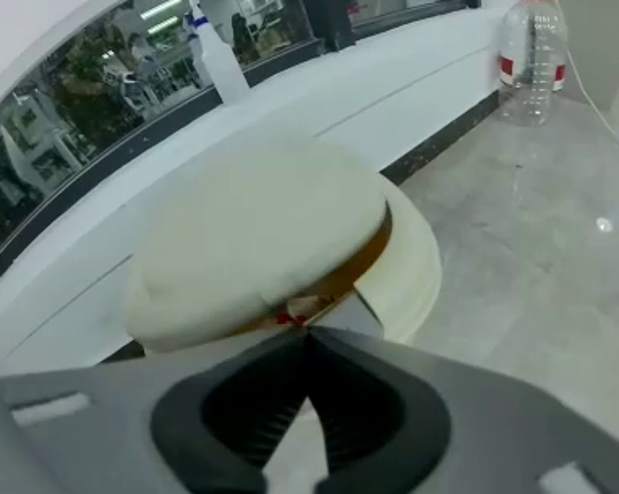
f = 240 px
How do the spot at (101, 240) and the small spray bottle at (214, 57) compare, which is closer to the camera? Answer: The spot at (101, 240).
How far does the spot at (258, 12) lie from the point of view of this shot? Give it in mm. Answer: About 548 mm.
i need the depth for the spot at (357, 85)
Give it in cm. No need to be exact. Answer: About 45 cm.
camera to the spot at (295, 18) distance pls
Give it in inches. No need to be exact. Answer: About 23 in.
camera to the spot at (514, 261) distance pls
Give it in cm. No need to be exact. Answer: About 46 cm.
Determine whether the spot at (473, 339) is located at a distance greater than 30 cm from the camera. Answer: Yep.
